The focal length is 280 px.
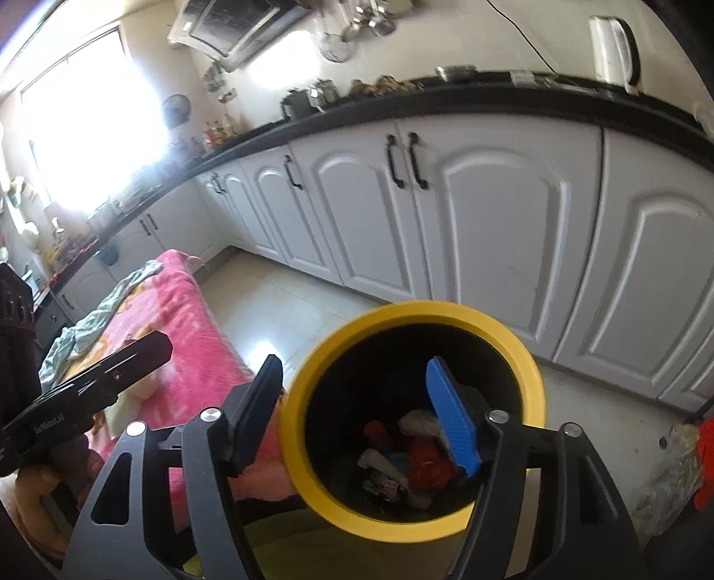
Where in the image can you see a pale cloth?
(89, 325)

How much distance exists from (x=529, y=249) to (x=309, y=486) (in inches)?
21.04

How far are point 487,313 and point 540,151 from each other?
44.0 centimetres

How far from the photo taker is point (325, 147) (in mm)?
641

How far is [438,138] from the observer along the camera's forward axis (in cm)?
43.5

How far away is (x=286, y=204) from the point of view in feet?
3.155

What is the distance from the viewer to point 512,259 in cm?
50.4

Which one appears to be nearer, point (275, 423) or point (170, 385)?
point (275, 423)

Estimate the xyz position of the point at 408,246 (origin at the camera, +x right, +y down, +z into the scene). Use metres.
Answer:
(0.142, -0.121, 0.702)

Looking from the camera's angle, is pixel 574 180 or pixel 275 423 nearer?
pixel 275 423

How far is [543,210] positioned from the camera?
38.6 cm

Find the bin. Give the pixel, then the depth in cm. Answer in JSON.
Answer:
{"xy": [446, 312], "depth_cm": 31.1}

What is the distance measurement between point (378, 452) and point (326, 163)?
0.684m

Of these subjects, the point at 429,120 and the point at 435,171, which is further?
the point at 435,171

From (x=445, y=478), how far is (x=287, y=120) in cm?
172.2

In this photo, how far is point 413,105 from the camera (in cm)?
40.5

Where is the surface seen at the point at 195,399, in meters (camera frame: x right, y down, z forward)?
(-0.177, 0.118, 0.250)

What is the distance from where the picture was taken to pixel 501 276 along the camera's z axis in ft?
1.814

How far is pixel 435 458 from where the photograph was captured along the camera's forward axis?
334 mm
